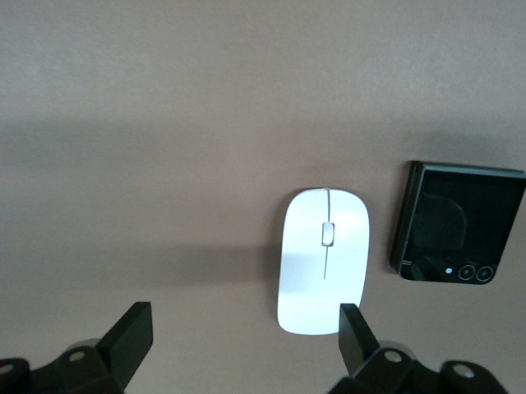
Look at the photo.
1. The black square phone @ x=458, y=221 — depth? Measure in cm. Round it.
21 cm
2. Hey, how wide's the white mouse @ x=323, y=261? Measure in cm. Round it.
6 cm
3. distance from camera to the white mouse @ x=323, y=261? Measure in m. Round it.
0.21 m
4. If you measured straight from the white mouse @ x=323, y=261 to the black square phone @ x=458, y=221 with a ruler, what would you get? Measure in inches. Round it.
4 in
